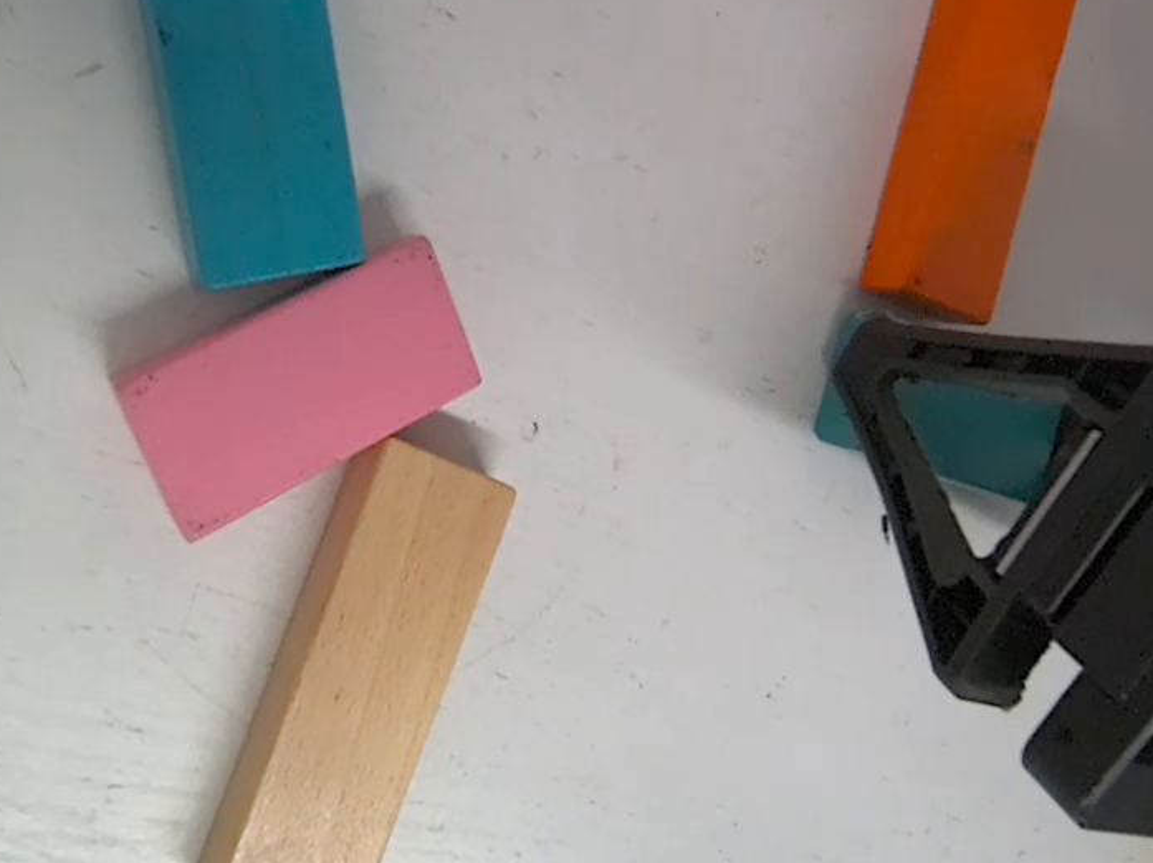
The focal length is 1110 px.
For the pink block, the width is 28 millimeters.
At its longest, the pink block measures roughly 58 millimeters.
